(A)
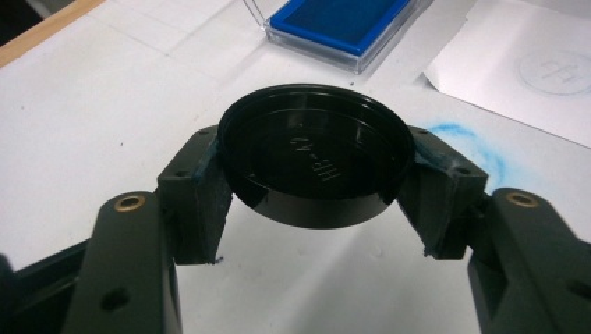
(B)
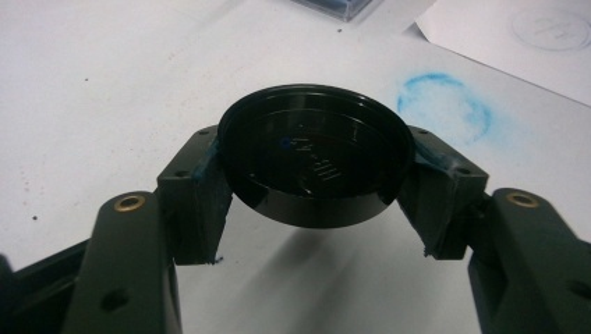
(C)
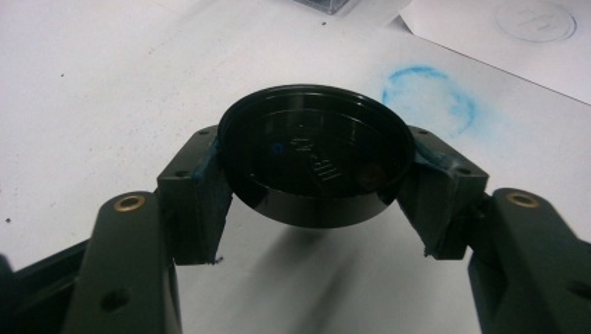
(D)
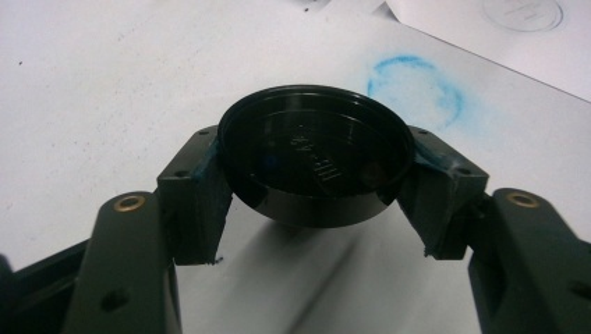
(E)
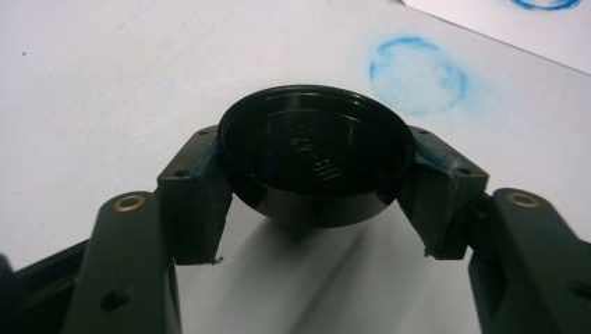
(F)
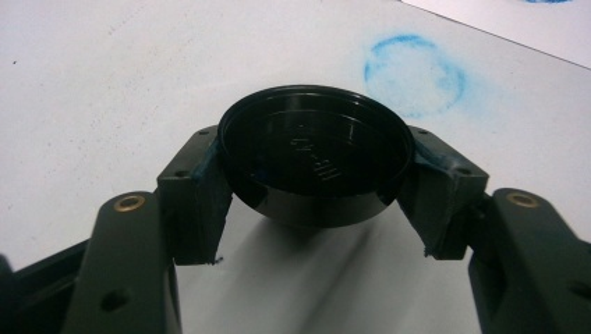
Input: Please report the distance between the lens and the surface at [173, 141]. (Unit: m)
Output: Around 0.139 meters
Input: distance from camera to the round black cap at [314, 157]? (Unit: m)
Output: Around 0.088 meters
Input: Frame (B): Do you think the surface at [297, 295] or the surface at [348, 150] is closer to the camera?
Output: The surface at [348, 150]
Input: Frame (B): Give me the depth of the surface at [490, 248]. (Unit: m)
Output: Around 0.062 meters
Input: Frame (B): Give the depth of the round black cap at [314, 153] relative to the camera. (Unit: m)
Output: Around 0.093 meters
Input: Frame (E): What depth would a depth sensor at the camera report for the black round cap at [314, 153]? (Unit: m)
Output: Around 0.091 meters
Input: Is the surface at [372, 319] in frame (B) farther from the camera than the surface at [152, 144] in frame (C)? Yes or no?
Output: No
